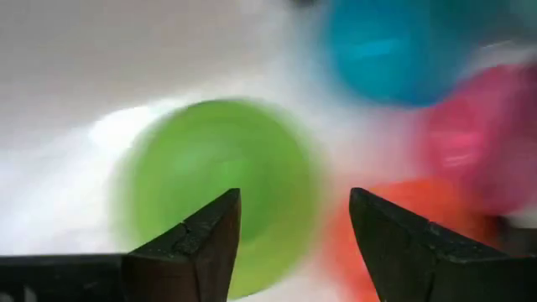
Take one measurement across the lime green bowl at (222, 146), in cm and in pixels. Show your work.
Real size: about 15.4 cm
Opposite edges: (140, 143), (310, 237)
Size in pixels = sqrt((310 - 140)^2 + (237 - 143)^2) = 194 px
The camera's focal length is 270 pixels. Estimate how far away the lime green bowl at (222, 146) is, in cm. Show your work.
Depth = focal length * real size / size in pixels = 270 * 15.4 / 194 = 21.4 cm
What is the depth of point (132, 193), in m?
0.196
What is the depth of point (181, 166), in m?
0.203
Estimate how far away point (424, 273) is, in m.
0.063
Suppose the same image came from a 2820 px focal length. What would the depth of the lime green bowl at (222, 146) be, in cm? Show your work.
Depth = focal length * real size / size in pixels = 2820 * 15.4 / 194 = 223.9 cm
